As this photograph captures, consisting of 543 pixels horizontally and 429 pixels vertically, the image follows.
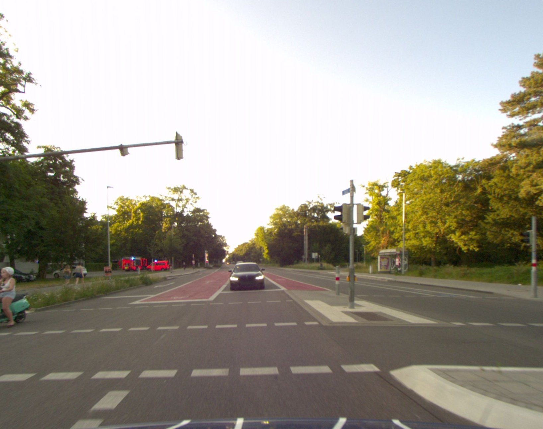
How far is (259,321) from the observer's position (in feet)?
26.3

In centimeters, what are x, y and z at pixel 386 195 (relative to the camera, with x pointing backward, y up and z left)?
(-7130, 347, -2472)

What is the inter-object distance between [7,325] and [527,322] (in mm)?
14011

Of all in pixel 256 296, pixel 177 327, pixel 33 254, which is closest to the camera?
pixel 177 327

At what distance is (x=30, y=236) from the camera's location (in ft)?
91.0

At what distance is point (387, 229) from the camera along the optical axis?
181 ft

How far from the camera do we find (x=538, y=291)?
660 inches

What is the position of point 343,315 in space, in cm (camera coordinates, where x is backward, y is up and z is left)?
(-858, -292, -203)

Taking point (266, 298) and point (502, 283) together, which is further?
point (502, 283)

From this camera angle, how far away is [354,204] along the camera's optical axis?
951 centimetres

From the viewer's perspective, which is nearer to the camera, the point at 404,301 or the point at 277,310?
the point at 277,310

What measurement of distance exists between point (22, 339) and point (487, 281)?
2599 cm

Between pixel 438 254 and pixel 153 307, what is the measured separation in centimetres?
4600

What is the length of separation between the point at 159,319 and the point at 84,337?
2.27m

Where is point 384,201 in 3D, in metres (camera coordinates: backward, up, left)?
(-71.79, 2.36, -24.56)

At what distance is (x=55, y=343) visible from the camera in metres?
5.94

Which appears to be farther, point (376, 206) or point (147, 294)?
point (376, 206)

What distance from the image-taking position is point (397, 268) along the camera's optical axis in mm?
33044

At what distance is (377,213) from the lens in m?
70.1

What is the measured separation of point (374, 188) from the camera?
8095 centimetres

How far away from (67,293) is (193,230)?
202 ft

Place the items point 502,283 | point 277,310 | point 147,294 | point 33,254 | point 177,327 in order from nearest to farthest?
point 177,327, point 277,310, point 147,294, point 502,283, point 33,254

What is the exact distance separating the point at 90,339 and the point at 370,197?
269ft
